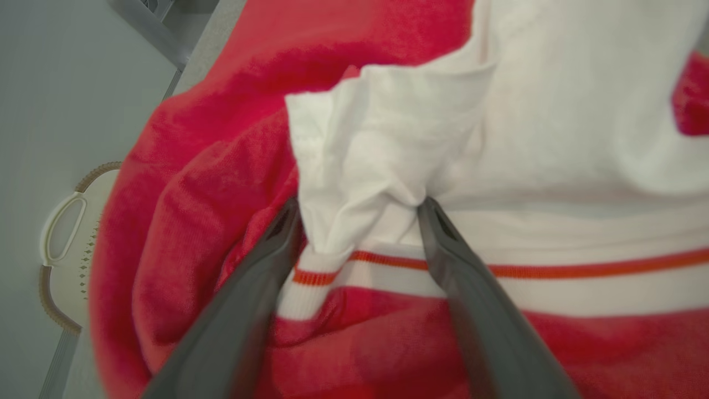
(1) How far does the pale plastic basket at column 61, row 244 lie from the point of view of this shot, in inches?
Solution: 16.2
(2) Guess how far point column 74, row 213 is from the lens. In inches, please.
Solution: 16.6
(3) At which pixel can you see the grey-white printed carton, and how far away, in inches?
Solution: Not found
